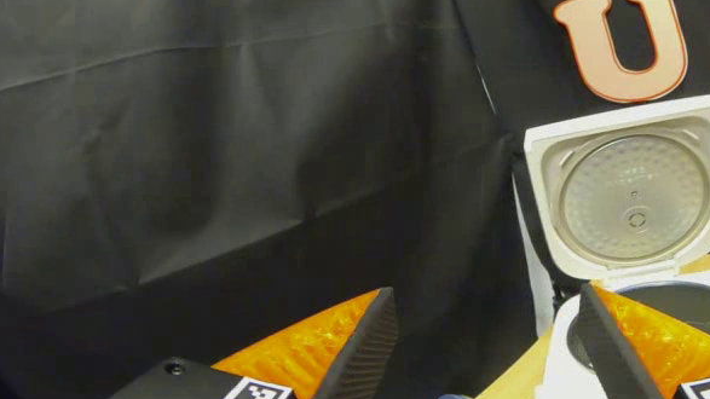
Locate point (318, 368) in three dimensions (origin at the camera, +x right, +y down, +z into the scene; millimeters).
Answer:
(-14, 55, 103)

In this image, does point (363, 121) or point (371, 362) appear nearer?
point (371, 362)

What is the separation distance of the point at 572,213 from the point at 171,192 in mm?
618

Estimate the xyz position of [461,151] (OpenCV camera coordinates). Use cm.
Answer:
(27.7, -14.1, 97.4)

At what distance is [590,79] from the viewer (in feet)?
2.474

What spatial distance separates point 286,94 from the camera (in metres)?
0.724

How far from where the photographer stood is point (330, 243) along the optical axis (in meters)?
0.786

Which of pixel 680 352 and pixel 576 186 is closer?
pixel 680 352

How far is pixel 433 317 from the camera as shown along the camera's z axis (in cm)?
94.6

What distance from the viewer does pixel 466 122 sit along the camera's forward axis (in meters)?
0.982

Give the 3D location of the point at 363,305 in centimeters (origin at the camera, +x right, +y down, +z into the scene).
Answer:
(0.1, 4.6, 14.6)

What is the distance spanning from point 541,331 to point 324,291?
35.67 inches

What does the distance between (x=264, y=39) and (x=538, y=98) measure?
2.350ft

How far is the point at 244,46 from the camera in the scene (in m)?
0.677

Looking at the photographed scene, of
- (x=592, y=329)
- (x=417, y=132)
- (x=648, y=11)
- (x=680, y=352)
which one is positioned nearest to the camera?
(x=680, y=352)

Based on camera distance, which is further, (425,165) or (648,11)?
(425,165)

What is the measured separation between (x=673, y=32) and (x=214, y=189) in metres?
0.968

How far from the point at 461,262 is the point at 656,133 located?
28.48 inches

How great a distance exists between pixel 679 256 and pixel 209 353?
2.612ft

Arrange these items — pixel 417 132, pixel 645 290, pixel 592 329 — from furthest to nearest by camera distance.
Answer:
1. pixel 417 132
2. pixel 645 290
3. pixel 592 329

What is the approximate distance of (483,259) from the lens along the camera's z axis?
102.9 cm

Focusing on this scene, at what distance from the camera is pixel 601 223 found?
1.352 ft

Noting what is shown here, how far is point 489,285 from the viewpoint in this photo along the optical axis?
3.447 feet
